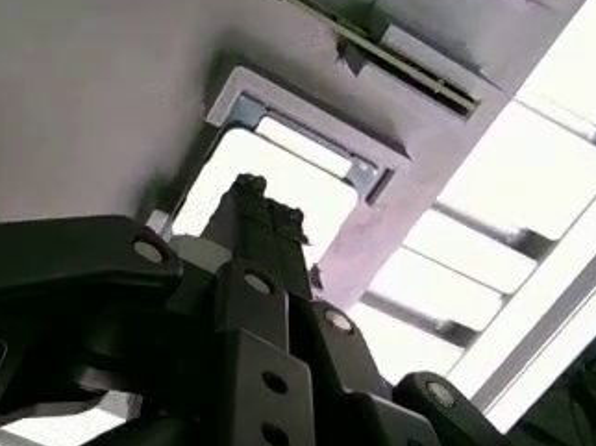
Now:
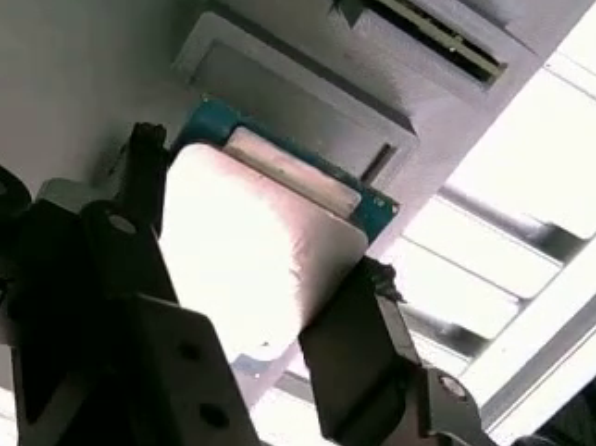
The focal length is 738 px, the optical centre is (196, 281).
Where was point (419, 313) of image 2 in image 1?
[417, 312]
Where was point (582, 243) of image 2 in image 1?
[552, 244]
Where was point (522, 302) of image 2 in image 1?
[505, 297]
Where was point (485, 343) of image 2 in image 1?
[476, 335]
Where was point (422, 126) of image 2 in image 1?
[415, 152]
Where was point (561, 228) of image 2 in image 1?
[535, 232]
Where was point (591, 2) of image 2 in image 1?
[546, 48]
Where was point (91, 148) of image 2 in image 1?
[140, 180]
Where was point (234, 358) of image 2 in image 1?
hidden
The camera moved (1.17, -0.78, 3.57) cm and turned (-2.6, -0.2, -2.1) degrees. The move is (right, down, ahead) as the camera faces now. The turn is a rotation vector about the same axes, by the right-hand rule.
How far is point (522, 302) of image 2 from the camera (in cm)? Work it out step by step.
Match in image 1: (505, 297)
Lens distortion: small
Corrected for the turn = (505, 297) rotated by (2.6, 0.2, 2.1) degrees = (508, 275)
Shift in y = 275 - 302 = -27 px
Pixels from centre = 275 - 281 = -6 px
Depth = (focal length * move down - pixels from centre * move ahead) / shift = (738 * (-0.78) - (-6) * 3.57) / (-27) = (-575.64 - (-21.42)) / (-27) = -554.22 / (-27) = 20.5 cm
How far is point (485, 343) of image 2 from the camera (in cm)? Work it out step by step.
Match in image 1: (476, 335)
Lens distortion: small
Corrected for the turn = (476, 335) rotated by (2.6, 0.2, 2.1) degrees = (477, 312)
Shift in y = 312 - 343 = -31 px
Pixels from centre = 312 - 281 = 31 px
Depth = (focal length * move down - pixels from centre * move ahead) / shift = (738 * (-0.78) - 31 * 3.57) / (-31) = (-575.64 - 110.67) / (-31) = -686.31 / (-31) = 22.1 cm
